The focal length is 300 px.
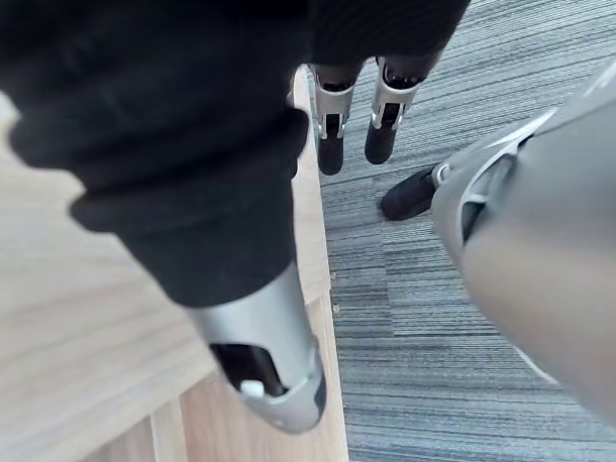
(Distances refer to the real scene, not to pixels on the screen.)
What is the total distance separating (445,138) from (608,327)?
51.2 centimetres

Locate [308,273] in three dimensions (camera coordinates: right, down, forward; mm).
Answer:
(-1, 79, 555)

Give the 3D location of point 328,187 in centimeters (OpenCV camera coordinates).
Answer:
(4.0, -8.9, 63.0)

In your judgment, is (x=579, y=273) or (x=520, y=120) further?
(x=520, y=120)

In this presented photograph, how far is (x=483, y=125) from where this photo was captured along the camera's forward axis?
0.544 metres

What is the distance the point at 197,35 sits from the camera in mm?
38

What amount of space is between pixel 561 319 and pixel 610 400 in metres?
0.032

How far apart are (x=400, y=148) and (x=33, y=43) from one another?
1.976 ft

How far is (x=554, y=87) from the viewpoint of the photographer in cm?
51.3

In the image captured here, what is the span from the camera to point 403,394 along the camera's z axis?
57.9 cm

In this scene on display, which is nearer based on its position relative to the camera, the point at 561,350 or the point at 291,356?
the point at 291,356

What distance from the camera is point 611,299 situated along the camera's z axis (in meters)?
0.110

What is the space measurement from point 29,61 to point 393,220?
0.586 m

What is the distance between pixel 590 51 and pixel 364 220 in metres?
0.438

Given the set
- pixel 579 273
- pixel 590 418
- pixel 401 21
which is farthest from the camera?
pixel 590 418

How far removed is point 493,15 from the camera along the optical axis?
0.540 m

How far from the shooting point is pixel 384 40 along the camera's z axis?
0.073m

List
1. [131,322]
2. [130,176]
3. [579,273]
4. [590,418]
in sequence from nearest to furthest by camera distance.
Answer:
[130,176], [579,273], [131,322], [590,418]

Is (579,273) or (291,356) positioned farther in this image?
(579,273)

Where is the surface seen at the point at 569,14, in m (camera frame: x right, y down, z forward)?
(0.417, -0.346, 0.506)

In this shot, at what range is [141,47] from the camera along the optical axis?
1.43 inches

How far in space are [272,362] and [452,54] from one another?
656mm

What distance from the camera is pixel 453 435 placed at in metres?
0.550
